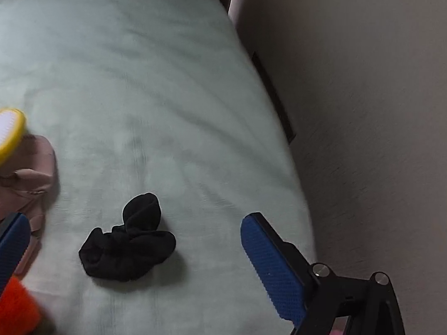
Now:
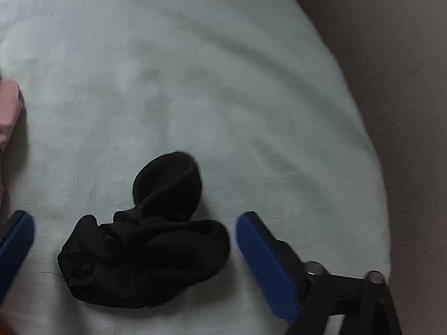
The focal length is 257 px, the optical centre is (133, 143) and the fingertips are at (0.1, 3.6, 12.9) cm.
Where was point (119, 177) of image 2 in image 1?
[116, 206]
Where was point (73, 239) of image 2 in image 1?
[89, 241]
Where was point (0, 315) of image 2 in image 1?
[36, 293]
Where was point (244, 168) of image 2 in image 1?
[191, 202]
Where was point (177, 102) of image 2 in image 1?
[152, 161]
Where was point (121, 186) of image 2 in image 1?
[117, 211]
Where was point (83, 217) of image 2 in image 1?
[94, 229]
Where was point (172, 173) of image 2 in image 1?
[143, 204]
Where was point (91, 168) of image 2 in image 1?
[98, 200]
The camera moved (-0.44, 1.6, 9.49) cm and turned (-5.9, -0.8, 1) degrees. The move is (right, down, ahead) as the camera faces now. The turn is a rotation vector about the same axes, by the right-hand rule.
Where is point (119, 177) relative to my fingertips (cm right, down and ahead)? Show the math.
In image 1: (116, 206)
Lens distortion: small
Corrected for the turn = (116, 206) rotated by (5.9, 0.8, -1) degrees = (121, 179)
Shift in x = 121 − 119 = 2 px, too small to triangulate
Estimated depth ≈ 13.6 cm
Right of the camera = (x − centre x) × depth ÷ focal length = (119 − 133) × 13.6 ÷ 257 = -0.7 cm
Down from the camera = (y − centre y) × depth ÷ focal length = (177 − 143) × 13.6 ÷ 257 = 1.8 cm
From the fingertips = (right, down, depth) − fingertips = (-0.7, 1.8, 13.6) − (0.1, 3.6, 12.9) = (-0.8, -1.8, 0.7) cm
Between the fingers? maybe
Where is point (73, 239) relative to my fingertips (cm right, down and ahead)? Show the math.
In image 1: (89, 241)
Lens distortion: too large to triangulate
Estimated depth ≈ 11.2 cm
Right of the camera ≈ -2.8 cm
Down from the camera ≈ 4.5 cm
From the fingertips = (right, down, depth) − fingertips = (-2.8, 4.5, 11.2) − (0.1, 3.6, 12.9) = (-2.9, 0.9, -1.7) cm
Between the fingers? maybe
